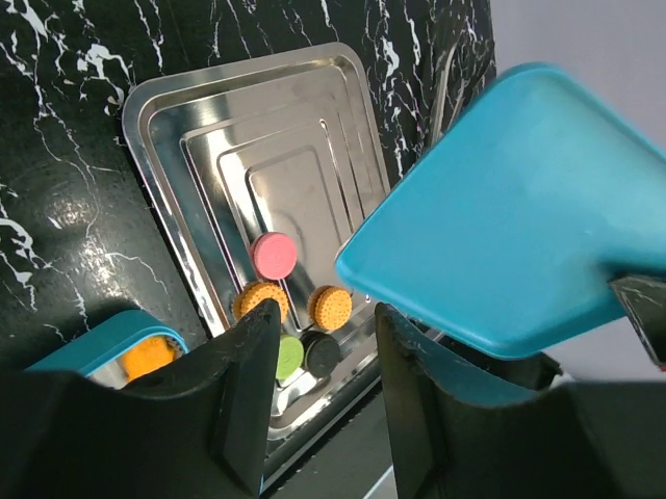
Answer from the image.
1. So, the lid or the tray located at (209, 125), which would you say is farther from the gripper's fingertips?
tray
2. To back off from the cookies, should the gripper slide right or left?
right
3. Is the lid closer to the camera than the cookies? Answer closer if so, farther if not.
closer
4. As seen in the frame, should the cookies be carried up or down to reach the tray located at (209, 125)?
up
